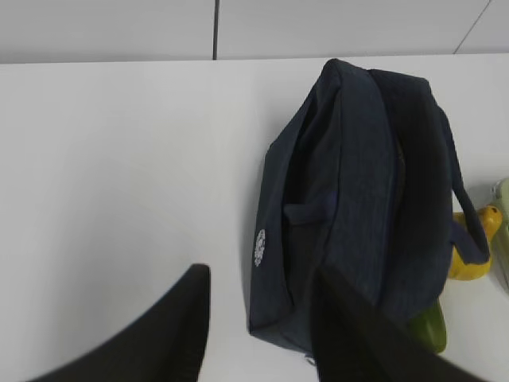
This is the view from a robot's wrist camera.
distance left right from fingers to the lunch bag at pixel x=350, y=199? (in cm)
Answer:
5.7 cm to the right
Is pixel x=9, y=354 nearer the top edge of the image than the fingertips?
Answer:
no
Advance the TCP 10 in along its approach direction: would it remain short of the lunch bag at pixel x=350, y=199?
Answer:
no
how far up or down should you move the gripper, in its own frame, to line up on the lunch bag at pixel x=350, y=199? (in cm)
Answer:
2.5 cm down
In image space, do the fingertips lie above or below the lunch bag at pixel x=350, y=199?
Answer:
below
